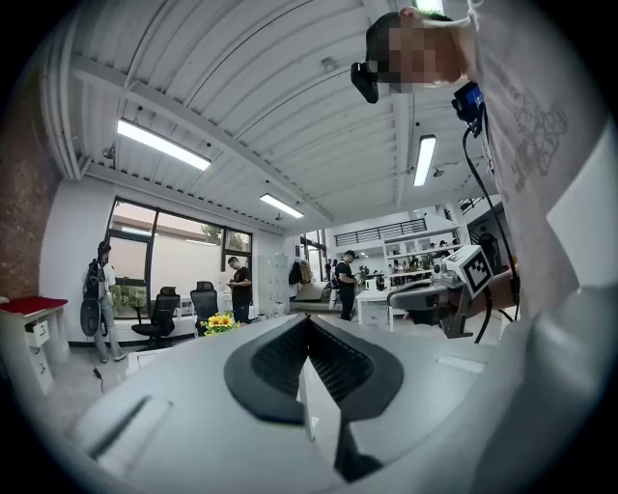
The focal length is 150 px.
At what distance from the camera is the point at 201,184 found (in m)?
2.301

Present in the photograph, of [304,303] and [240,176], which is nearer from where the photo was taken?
[240,176]

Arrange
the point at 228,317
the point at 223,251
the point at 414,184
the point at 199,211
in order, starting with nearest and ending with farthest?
the point at 228,317
the point at 414,184
the point at 199,211
the point at 223,251

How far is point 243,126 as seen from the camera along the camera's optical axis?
54.89 inches

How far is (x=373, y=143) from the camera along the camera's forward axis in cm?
175.8

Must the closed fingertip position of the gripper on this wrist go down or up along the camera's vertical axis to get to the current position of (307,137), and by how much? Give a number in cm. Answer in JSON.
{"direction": "up", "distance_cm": 144.2}

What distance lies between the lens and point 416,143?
64.87 inches

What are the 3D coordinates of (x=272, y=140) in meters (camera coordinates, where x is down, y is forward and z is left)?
(-1.355, 1.667, 0.450)

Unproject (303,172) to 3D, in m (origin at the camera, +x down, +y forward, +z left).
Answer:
(-1.222, 2.371, 0.056)

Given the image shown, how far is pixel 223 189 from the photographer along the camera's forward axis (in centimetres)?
259.1

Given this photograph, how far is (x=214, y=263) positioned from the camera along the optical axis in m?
3.303

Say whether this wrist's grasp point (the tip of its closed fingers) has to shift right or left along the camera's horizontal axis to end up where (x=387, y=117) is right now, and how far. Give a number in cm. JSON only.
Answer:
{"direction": "right", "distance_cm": 97.5}

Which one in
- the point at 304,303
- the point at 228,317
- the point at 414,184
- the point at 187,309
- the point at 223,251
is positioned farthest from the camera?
the point at 304,303

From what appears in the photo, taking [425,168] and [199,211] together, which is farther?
[199,211]

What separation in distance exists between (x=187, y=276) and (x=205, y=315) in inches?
51.47

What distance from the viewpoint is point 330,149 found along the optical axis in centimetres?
189.0

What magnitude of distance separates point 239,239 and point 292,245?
2190mm

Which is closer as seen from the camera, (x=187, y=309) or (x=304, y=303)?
(x=187, y=309)

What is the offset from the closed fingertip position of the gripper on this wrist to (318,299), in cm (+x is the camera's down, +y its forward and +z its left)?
(177.0, 437.9, -35.1)

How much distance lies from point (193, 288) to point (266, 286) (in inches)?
70.79

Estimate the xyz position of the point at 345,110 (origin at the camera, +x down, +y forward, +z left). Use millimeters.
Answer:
(-1507, 1289, -434)

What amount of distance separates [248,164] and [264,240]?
3.052m

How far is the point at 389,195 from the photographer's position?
3.273 metres

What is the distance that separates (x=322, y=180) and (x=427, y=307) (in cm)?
278.8

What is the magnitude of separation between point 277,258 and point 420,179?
389.6 centimetres

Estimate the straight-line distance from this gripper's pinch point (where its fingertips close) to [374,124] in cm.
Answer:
221.9

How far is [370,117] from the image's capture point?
1352 millimetres
